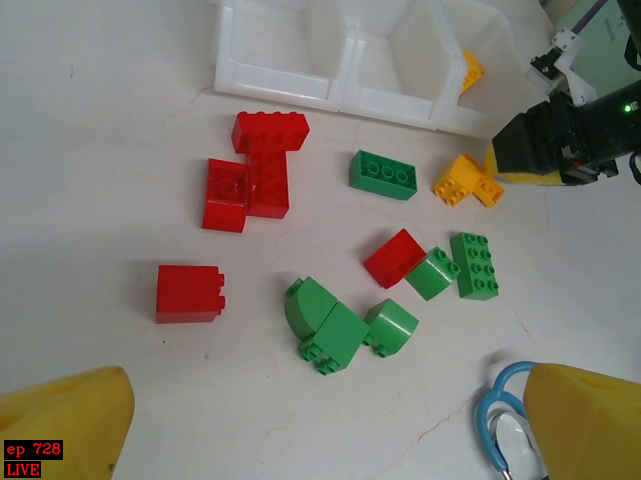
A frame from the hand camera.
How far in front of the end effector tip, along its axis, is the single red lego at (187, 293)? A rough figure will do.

Looks like 144 mm.

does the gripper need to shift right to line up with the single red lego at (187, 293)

No.

